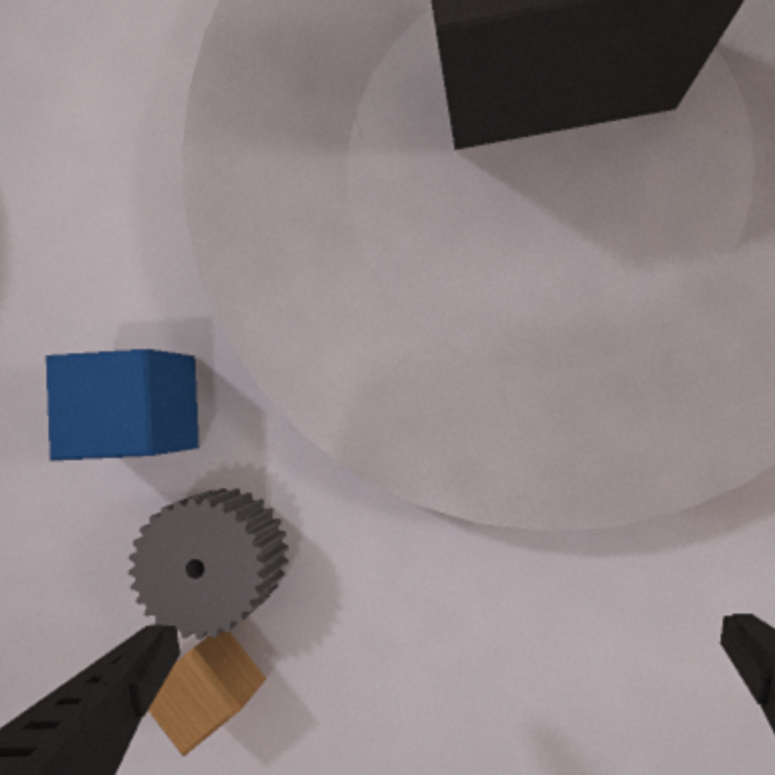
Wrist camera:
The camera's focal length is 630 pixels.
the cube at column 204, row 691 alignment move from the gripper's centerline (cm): 6.8 left / 5.8 down
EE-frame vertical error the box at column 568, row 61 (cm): 10.5 up
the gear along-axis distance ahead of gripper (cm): 6.2
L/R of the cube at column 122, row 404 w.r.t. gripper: left
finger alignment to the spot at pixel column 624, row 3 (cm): 3.6 right / 11.3 up
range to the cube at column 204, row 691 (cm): 17.6
